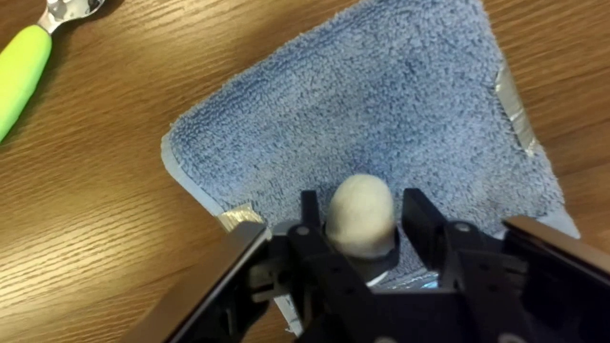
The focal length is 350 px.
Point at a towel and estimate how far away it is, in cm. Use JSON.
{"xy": [305, 128], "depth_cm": 18.0}
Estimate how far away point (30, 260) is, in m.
0.244
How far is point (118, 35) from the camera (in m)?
0.189
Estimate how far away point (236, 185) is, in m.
0.191
